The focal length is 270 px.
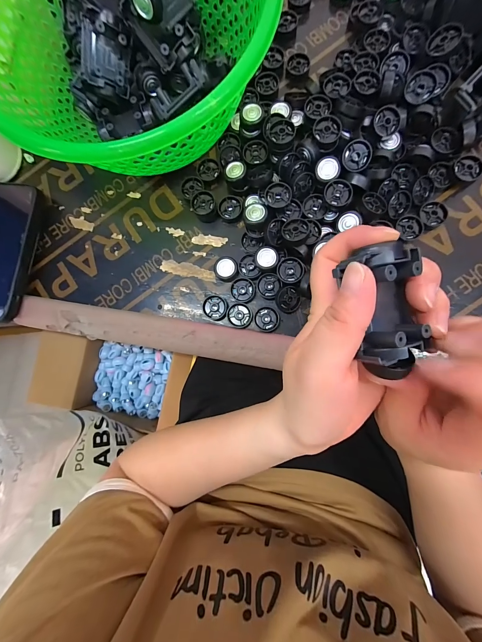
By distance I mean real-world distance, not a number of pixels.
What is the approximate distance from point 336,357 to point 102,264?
0.266 metres

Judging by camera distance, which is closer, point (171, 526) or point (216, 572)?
point (216, 572)

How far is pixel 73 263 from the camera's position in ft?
0.944

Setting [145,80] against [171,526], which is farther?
[145,80]

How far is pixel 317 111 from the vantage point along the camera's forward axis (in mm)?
248

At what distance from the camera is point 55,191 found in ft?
0.981

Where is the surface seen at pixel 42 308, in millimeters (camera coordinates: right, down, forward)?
(-204, -13, 274)

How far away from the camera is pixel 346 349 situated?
0.123 m

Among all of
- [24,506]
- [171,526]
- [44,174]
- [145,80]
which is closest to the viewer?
[171,526]

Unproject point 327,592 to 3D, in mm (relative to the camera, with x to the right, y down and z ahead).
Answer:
(62, 196, 192)

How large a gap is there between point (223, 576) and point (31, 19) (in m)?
0.511

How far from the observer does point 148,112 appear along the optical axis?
263 mm

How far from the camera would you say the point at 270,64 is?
28.0cm

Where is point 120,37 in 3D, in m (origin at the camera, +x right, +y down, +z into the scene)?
(-0.109, -0.258, 0.241)

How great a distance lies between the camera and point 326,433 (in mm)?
135

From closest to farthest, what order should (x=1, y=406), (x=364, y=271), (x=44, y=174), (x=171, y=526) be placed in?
(x=364, y=271)
(x=171, y=526)
(x=44, y=174)
(x=1, y=406)

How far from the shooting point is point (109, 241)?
287 millimetres

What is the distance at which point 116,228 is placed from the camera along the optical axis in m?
0.288

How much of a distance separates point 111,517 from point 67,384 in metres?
0.756

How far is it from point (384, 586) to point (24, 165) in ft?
1.746

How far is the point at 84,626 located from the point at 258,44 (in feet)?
1.237

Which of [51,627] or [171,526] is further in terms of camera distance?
[171,526]

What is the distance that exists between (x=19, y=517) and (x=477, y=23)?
84.9 cm
